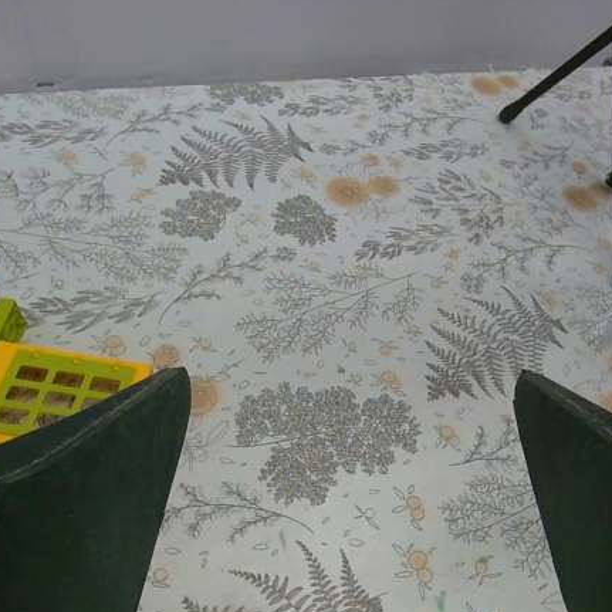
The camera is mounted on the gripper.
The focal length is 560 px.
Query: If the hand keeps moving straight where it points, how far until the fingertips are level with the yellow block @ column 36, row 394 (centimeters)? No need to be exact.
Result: 10
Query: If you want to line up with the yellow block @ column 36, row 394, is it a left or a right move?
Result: left
